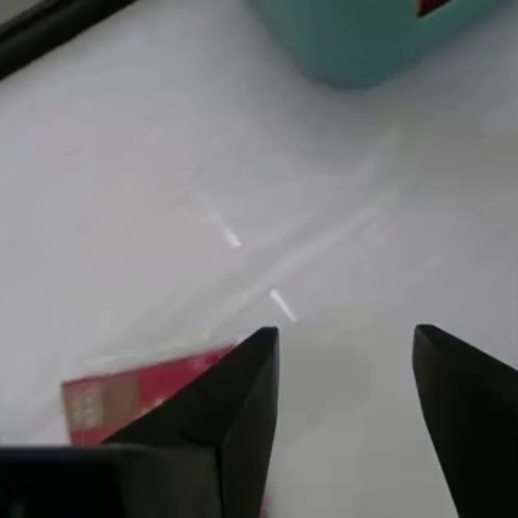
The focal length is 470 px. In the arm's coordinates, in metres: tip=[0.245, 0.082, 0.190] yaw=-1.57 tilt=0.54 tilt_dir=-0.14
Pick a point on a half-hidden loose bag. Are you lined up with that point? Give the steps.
Half-hidden loose bag: pixel (141, 396)
Going straight down, the gripper lands at: (304, 348)
Gap right in the picture ≈ -0.092 m
Gap up in the picture ≈ -0.027 m
Picture right, in the arm's axes = (cos(yaw), sin(yaw)) = (cos(-1.57), sin(-1.57)) = (0.001, -1.000)
Picture up, in the arm's axes = (-sin(yaw), cos(yaw)) = (1.000, 0.001)
Move = gap right · picture right + gap up · picture up = -0.092 · (0.001, -1.000) + (-0.027) · (1.000, 0.001) = (-0.027, 0.092) m
Target = tip + move = (0.245, 0.082) + (-0.027, 0.092) = (0.218, 0.174) m
Distance to move = √((-0.027)² + 0.092²) = 0.096 m
Lined up (within 0.02 m)? 0.096 ≥ 0.02, so no
